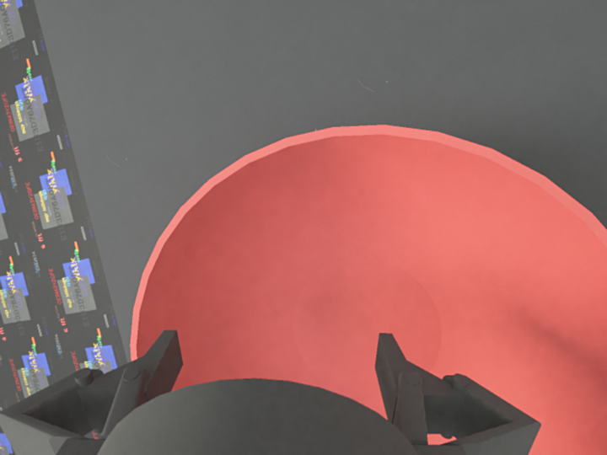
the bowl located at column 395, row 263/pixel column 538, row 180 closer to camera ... Pixel column 538, row 180.
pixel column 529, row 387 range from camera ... 15 cm.
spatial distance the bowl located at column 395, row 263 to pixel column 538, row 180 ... 8 cm.
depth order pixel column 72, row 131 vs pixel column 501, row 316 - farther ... Pixel column 72, row 131.
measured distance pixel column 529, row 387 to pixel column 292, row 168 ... 14 cm.
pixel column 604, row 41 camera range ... 14 cm.
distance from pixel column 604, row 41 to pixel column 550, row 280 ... 11 cm.
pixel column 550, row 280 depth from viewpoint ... 13 cm.
